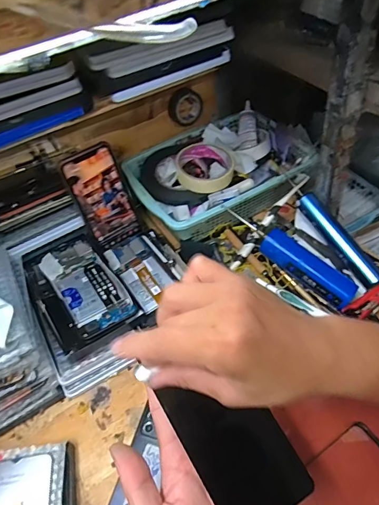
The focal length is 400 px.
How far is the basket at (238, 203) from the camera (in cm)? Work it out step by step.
Opposite edges: (146, 208), (300, 139)
Real size ≈ 27.5 cm
Size in pixels = sqrt((300 - 146)^2 + (208 - 139)^2) = 169 px
Distance = focal length * real size / size in pixels = 400 * 27.5 / 169 = 65.1 cm
